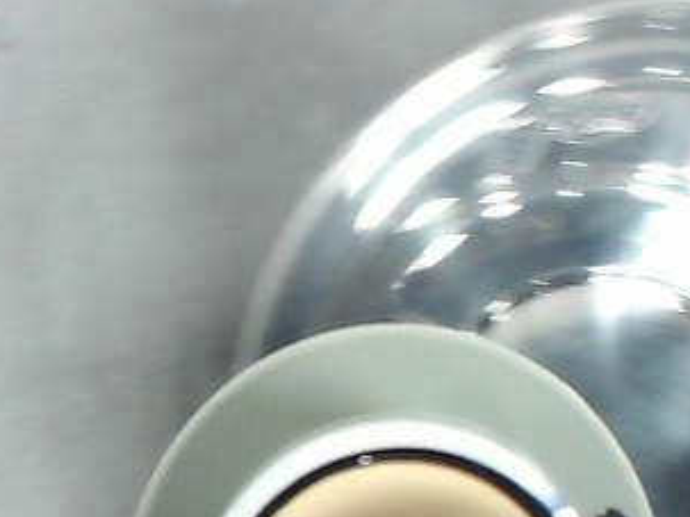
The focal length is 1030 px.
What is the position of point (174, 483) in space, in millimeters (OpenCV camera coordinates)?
(-21, 28, 127)

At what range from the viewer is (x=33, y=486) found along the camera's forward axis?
0.388 meters

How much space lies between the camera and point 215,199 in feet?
1.384

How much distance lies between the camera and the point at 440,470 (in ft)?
0.349

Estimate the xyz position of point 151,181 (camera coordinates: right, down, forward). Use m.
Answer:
(-0.077, -0.031, 0.422)

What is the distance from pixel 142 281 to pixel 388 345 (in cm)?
29.4

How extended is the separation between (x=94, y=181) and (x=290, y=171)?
0.077 metres

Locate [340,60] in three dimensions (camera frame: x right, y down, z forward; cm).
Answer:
(-0.2, -8.3, 43.7)

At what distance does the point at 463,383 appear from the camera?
12.5 cm

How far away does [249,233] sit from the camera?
16.52 inches

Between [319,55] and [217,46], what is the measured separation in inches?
1.67

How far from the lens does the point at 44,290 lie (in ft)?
1.337

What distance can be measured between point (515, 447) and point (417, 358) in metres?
0.021

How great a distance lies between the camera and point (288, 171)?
428 mm

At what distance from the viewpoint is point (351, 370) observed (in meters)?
0.124

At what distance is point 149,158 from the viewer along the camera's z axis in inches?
16.71
